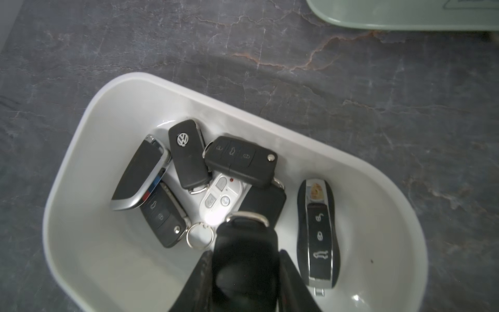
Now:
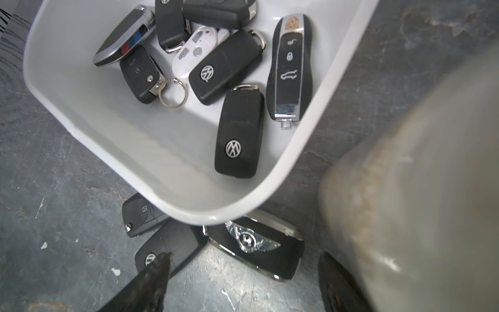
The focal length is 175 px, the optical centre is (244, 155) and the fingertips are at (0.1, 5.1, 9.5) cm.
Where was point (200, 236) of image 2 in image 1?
out of view
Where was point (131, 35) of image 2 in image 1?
[152, 182]
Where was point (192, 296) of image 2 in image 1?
out of view
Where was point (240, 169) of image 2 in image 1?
out of view
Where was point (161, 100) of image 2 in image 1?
[187, 242]
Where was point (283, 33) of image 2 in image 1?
[309, 201]
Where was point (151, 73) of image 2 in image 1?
[177, 223]
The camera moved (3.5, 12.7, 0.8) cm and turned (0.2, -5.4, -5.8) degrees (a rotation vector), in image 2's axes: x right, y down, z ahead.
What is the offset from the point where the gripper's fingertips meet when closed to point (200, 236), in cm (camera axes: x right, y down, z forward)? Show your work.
Same point in image 1: out of view, so can't triangulate
Depth by eye ~ 13.6 cm
Right of the camera ~ -3.4 cm
Down from the camera ~ 5.9 cm
From the fingertips = (right, down, depth) - fingertips = (-3.4, 5.9, 13.6) - (0.1, 5.1, 9.5) = (-3.5, 0.8, 4.1) cm
If I closed now, would that point be between the fingertips? no
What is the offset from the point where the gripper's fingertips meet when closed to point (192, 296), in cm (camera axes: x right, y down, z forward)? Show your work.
Same point in image 1: out of view, so can't triangulate
Depth by eye ~ 14.2 cm
Right of the camera ~ -4.2 cm
Down from the camera ~ 10.7 cm
From the fingertips = (right, down, depth) - fingertips = (-4.2, 10.7, 14.2) - (0.1, 5.1, 9.5) = (-4.3, 5.6, 4.7) cm
If I closed now, would that point be between the fingertips? no
